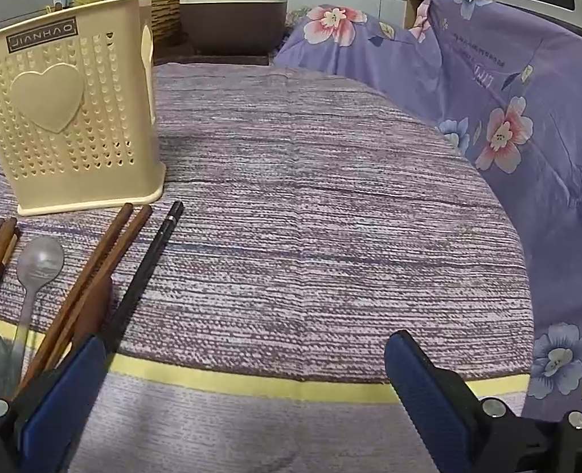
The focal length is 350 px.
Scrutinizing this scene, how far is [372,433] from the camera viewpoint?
137 mm

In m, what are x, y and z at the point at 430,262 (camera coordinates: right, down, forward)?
(0.095, 0.018, 0.224)

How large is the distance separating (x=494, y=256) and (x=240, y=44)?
0.658 meters

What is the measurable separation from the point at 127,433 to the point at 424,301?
174 mm

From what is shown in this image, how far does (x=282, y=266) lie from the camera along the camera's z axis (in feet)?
0.695

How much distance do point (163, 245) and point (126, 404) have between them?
110 millimetres

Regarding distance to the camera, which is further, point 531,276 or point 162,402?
point 531,276

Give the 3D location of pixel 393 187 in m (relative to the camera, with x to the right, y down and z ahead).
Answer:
(0.088, -0.041, 0.287)

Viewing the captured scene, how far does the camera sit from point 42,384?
66mm

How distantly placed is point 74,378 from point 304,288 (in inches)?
5.53

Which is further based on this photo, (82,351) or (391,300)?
(391,300)

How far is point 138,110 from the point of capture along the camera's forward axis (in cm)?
20.6

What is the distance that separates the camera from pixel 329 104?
428 millimetres

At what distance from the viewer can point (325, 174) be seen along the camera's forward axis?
0.960 ft

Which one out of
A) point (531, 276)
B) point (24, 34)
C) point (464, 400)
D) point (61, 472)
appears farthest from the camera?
point (531, 276)

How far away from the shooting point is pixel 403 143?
359 millimetres

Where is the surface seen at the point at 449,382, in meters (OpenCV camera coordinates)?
(0.043, 0.038, 0.081)

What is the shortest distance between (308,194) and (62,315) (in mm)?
193

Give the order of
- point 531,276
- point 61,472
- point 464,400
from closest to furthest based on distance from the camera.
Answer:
point 464,400 → point 61,472 → point 531,276

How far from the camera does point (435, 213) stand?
0.267 metres

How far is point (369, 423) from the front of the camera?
5.54 inches

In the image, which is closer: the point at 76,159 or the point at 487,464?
the point at 487,464

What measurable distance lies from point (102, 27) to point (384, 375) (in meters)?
0.249
